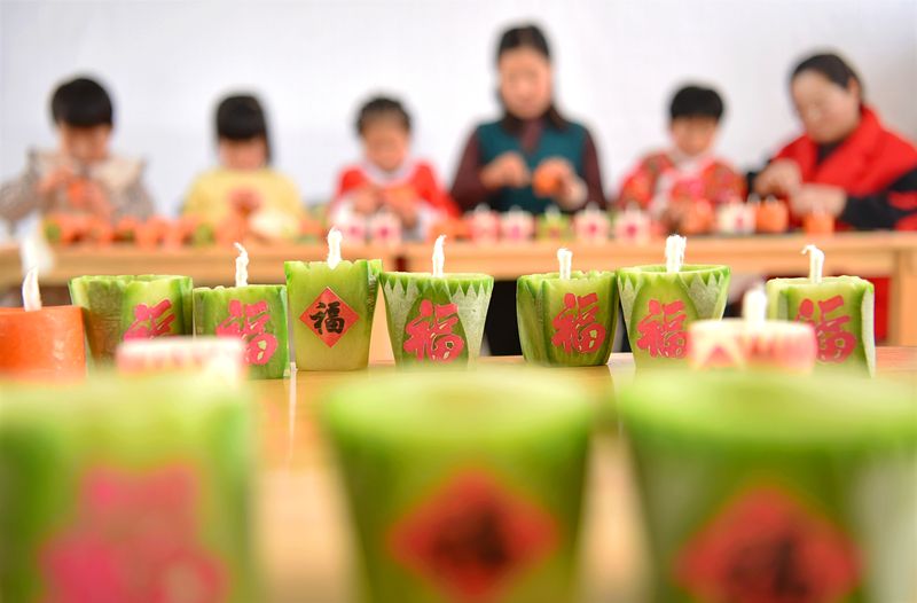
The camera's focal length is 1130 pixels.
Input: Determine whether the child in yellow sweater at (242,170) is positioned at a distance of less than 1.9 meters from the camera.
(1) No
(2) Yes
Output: (1) No
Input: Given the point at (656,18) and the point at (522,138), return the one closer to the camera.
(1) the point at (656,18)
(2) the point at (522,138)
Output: (2) the point at (522,138)
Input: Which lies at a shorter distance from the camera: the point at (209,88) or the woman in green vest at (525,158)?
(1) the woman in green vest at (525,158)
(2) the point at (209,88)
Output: (1) the woman in green vest at (525,158)
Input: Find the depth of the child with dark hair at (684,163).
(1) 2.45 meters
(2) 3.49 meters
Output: (2) 3.49 meters
